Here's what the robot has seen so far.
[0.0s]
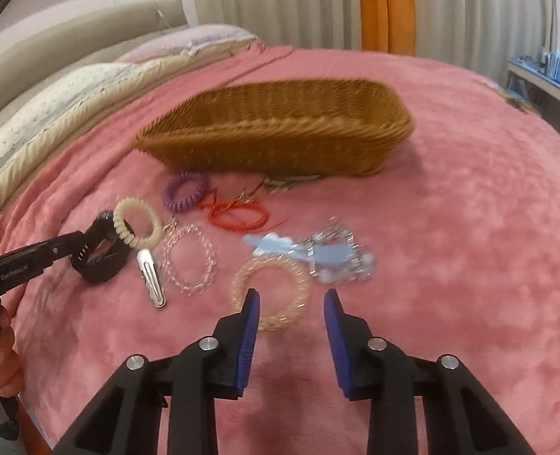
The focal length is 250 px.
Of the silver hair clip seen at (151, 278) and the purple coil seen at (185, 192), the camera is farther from the purple coil.
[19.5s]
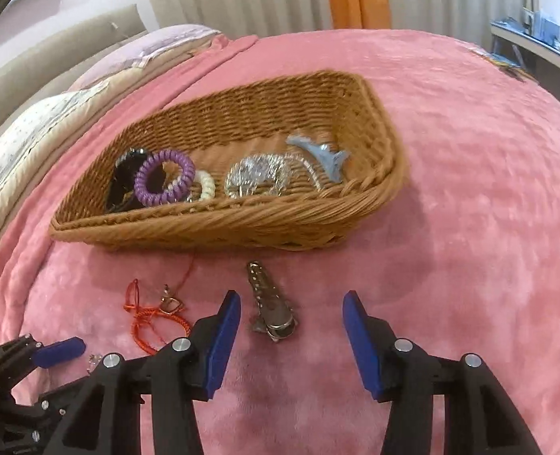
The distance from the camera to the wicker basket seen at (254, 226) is 10.2 cm.
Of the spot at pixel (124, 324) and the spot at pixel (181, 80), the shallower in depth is the spot at pixel (124, 324).
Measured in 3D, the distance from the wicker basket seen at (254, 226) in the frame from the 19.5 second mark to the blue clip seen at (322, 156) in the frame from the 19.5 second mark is 9.3 cm.
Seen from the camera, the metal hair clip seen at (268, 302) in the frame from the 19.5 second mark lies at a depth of 12.7 cm.
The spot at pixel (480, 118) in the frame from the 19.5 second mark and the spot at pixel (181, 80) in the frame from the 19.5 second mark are 70.4 cm apart.
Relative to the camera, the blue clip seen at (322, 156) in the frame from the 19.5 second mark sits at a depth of 16.9 cm.
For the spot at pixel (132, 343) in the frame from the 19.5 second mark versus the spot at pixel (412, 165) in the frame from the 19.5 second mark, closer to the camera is the spot at pixel (132, 343) in the frame from the 19.5 second mark.
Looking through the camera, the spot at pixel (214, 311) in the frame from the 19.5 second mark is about 13.9 cm away.
